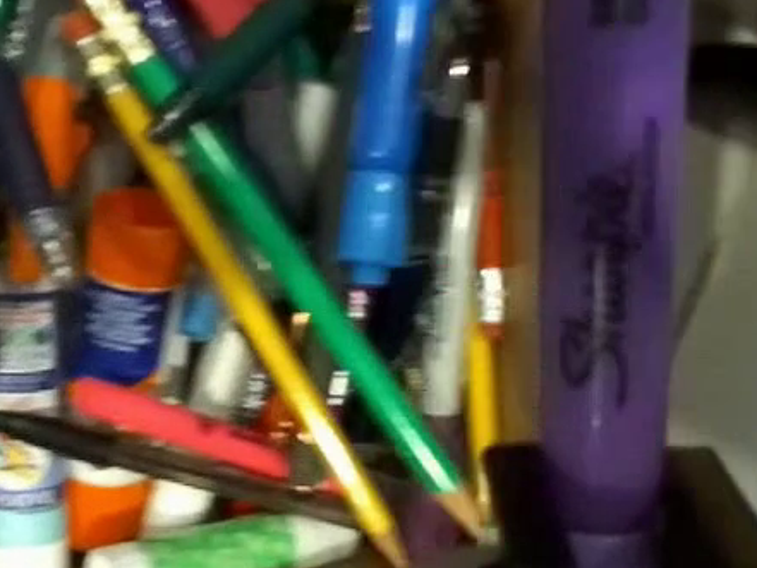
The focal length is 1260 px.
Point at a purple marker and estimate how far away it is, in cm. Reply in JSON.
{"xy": [617, 151], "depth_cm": 14.5}
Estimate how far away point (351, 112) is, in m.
0.317
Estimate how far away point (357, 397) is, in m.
0.333
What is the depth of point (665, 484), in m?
0.165
